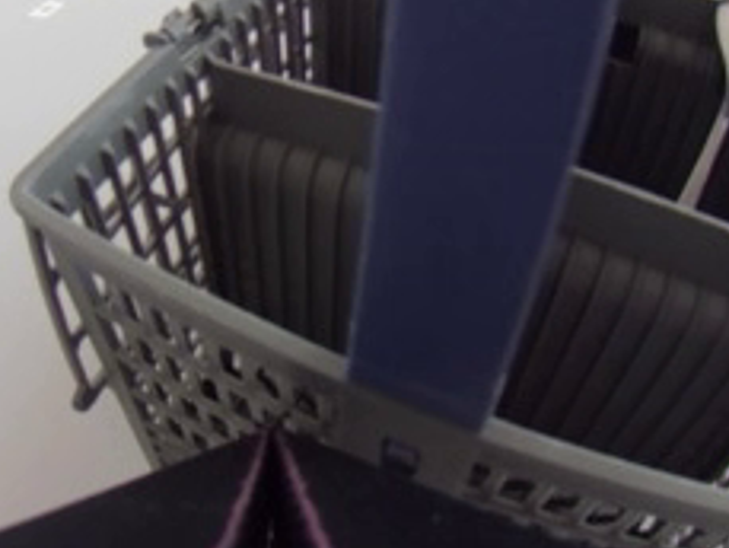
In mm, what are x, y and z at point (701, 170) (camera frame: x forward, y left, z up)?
(185, -95, 28)

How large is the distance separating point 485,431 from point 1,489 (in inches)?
6.58

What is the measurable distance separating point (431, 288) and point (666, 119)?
0.159 metres

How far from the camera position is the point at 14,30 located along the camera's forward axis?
358 millimetres

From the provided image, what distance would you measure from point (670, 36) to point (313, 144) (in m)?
0.122

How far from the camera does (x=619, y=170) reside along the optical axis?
0.712ft

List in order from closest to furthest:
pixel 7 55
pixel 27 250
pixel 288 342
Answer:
pixel 288 342 < pixel 27 250 < pixel 7 55

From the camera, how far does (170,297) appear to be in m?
0.104

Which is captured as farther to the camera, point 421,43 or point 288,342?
point 288,342

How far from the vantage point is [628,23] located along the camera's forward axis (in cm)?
20.0

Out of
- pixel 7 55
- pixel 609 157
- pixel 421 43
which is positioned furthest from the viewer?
pixel 7 55

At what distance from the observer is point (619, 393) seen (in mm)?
143

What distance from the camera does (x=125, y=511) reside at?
2.50 inches

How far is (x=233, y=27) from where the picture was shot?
6.04 inches

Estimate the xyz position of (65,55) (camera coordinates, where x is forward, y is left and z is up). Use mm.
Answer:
(340, 153, 114)

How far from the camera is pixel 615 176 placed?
21.8 cm

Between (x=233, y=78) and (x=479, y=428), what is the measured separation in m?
0.093

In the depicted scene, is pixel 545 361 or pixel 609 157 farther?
pixel 609 157

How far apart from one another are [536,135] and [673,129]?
0.535 ft

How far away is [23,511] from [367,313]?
0.523 ft

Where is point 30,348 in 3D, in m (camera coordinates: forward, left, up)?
(0.226, 0.113, -0.026)

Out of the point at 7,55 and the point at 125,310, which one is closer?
the point at 125,310

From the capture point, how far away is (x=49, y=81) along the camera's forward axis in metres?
0.325
